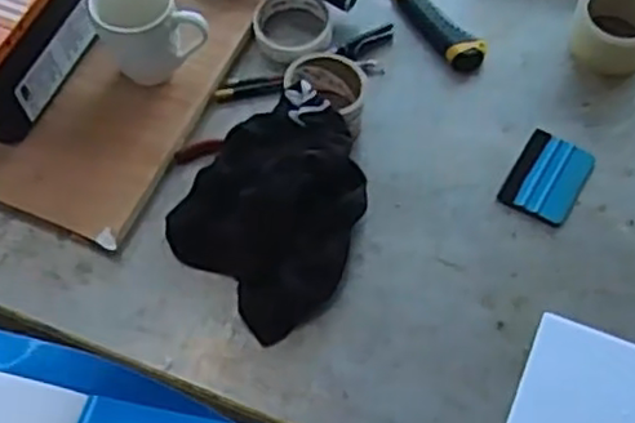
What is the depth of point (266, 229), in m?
0.755
